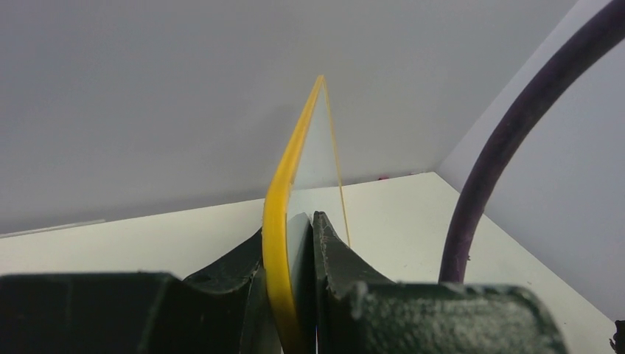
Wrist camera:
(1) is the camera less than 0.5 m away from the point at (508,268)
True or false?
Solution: False
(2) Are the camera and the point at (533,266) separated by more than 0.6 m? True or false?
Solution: True
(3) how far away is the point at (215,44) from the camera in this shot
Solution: Roughly 0.296 m
